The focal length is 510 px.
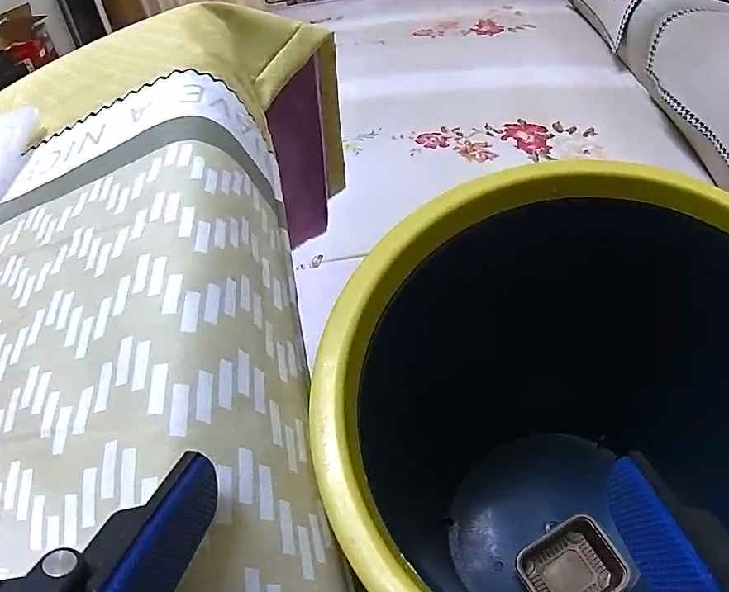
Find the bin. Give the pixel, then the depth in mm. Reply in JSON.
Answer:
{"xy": [582, 194], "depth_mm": 225}

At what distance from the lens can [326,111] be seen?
477mm

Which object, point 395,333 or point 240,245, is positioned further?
point 395,333

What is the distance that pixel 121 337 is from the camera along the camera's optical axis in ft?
0.482

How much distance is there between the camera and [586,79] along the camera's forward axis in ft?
3.893

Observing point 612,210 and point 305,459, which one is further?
point 612,210

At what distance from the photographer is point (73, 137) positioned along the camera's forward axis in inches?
9.87

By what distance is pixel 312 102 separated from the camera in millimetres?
449

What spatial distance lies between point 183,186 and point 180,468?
0.400ft

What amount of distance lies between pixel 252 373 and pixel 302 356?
0.139 feet

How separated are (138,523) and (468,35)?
66.54 inches

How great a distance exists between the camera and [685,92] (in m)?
0.843

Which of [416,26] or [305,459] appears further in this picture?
[416,26]

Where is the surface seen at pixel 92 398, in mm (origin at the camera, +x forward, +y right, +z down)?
(135, -82, 29)

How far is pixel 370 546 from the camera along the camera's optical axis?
5.31 inches

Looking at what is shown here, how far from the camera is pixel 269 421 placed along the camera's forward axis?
0.150 m

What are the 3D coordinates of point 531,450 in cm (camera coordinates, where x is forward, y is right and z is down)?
(37.9, 13.2, 12.4)

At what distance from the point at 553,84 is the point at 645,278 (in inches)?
45.04
